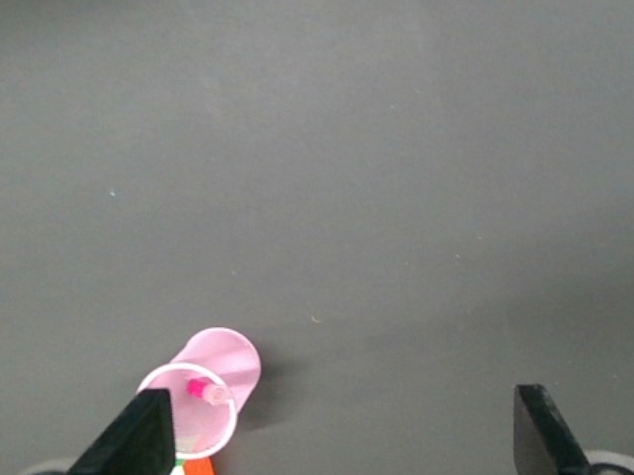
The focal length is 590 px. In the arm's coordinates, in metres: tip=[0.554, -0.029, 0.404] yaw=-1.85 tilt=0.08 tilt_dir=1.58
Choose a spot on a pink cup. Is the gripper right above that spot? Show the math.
Pink cup: pixel (221, 361)
Going straight down, the gripper lands at: (403, 219)
Offset right in the image ≈ -0.176 m
Offset up in the image ≈ -0.131 m
Image right, in the arm's axes = (cos(yaw), sin(yaw)) = (cos(-1.85), sin(-1.85)) = (-0.276, -0.961)
Image up, in the arm's axes = (-sin(yaw), cos(yaw)) = (0.961, -0.276)
Move = offset right × image right + offset up × image up = -0.176 × (-0.276, -0.961) + (-0.131) × (0.961, -0.276) = (-0.077, 0.205) m
Goal = tip + move = (0.554, -0.029) + (-0.077, 0.205) = (0.477, 0.176) m
Length of the move = √((-0.077)² + 0.205²) = 0.219 m
Lined up (within 0.02 m)? 0.219 ≥ 0.02, so no
